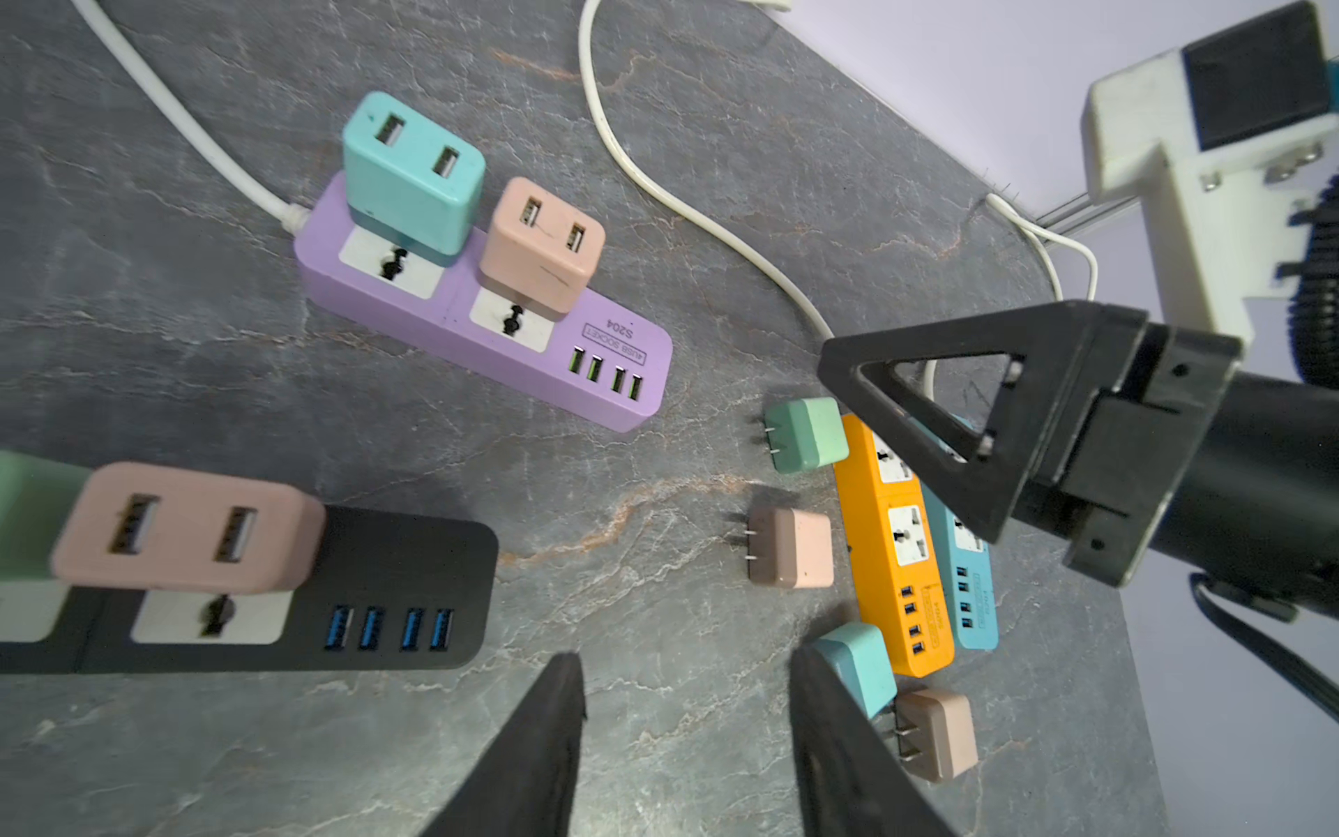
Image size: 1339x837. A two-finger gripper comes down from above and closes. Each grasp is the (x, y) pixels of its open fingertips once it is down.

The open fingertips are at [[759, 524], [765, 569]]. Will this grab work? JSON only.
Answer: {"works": false, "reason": "too_narrow"}

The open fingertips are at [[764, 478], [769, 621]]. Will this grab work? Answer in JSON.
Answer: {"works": true}

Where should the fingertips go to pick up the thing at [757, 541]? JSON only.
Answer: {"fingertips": [[780, 604], [781, 497]]}

